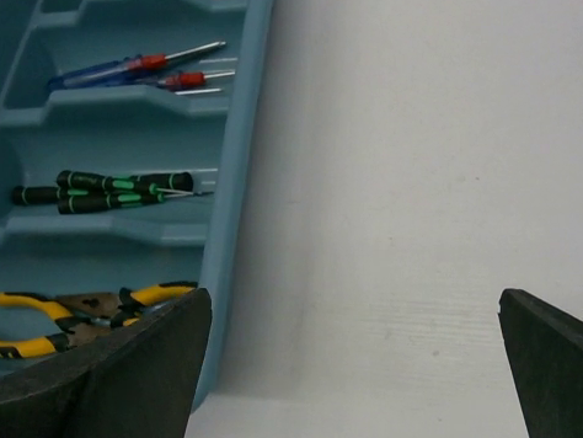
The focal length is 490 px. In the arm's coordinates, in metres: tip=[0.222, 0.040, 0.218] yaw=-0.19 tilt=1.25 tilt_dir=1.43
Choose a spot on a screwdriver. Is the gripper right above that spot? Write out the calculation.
Screwdriver: at (116, 71)
Where the gripper would land: (403, 379)
Offset right in the picture ≈ -0.268 m
Offset up in the picture ≈ 0.293 m
Picture right, in the arm's axes = (cos(yaw), sin(yaw)) = (cos(-0.19), sin(-0.19)) = (0.982, -0.189)
Picture up, in the arm's axes = (-sin(yaw), cos(yaw)) = (0.189, 0.982)
Move = offset right · picture right + offset up · picture up = -0.268 · (0.982, -0.189) + 0.293 · (0.189, 0.982) = (-0.208, 0.338) m
New position = tip + move = (0.222, 0.040) + (-0.208, 0.338) = (0.014, 0.378) m
Length of the move = √((-0.208)² + 0.338²) = 0.397 m
Lined up (within 0.02 m)? 0.397 ≥ 0.02, so no
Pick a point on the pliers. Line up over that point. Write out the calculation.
Pliers: at (78, 321)
Where the gripper would land: (403, 379)
Offset right in the picture ≈ -0.264 m
Offset up in the picture ≈ 0.049 m
Picture right, in the arm's axes = (cos(yaw), sin(yaw)) = (cos(-0.19), sin(-0.19)) = (0.982, -0.189)
Picture up, in the arm's axes = (-sin(yaw), cos(yaw)) = (0.189, 0.982)
Move = offset right · picture right + offset up · picture up = -0.264 · (0.982, -0.189) + 0.049 · (0.189, 0.982) = (-0.250, 0.098) m
New position = tip + move = (0.222, 0.040) + (-0.250, 0.098) = (-0.028, 0.138) m
Length of the move = √((-0.250)² + 0.098²) = 0.269 m
Lined up already (within 0.02 m)? 0.269 ≥ 0.02, so no
